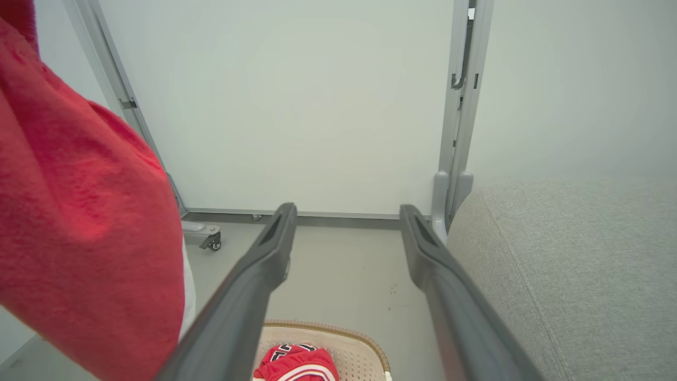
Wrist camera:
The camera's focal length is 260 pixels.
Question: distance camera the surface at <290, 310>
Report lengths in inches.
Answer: 26.4 inches

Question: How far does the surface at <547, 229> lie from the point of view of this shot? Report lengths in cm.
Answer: 33.9 centimetres

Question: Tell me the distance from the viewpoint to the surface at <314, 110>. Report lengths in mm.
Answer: 741 millimetres

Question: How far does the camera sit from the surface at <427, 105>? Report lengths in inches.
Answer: 26.8 inches

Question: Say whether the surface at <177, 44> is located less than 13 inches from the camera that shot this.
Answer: no

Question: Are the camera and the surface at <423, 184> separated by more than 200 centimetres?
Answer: no

